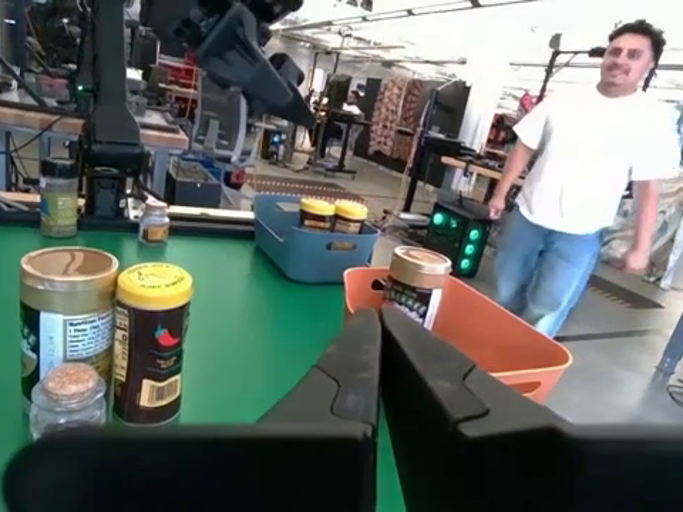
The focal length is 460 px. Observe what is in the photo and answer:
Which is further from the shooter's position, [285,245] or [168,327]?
[285,245]

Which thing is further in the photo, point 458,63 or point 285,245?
point 458,63

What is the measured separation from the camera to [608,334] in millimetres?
3113

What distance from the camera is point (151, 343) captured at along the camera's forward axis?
30.1 cm

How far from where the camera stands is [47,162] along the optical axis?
625 millimetres

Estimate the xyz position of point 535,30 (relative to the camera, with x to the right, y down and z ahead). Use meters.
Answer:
(1.935, -2.250, 4.626)

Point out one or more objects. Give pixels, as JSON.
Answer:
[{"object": "person", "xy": [591, 158]}]

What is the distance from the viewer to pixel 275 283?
0.65 m

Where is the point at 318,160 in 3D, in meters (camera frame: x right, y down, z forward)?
(-0.262, -1.055, 5.058)

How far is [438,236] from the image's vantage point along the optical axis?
370.4 centimetres

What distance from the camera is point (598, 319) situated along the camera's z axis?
335.5cm

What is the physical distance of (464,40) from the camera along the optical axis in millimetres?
4863

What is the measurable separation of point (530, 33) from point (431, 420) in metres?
5.44

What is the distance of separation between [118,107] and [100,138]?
52 millimetres

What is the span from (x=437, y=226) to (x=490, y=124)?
5.025ft

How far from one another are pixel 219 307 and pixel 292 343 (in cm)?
11.0

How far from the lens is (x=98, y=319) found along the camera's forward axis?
30.6 centimetres

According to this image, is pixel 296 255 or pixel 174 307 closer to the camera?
pixel 174 307
